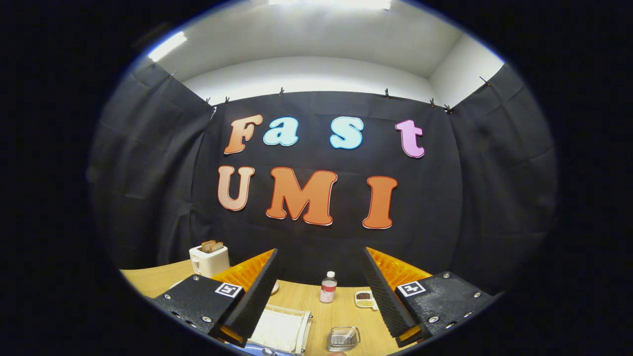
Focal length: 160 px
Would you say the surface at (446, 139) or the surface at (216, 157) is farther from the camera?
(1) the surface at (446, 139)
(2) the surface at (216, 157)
(2) the surface at (216, 157)
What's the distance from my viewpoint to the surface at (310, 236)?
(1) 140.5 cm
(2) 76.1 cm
(2) 76.1 cm
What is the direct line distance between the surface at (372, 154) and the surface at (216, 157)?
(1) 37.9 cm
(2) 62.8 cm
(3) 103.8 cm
(3) 103.8 cm
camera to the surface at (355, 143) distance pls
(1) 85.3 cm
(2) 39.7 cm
(1) 85.3 cm
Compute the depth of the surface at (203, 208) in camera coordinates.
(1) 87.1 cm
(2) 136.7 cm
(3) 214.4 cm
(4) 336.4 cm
(1) 87.1 cm
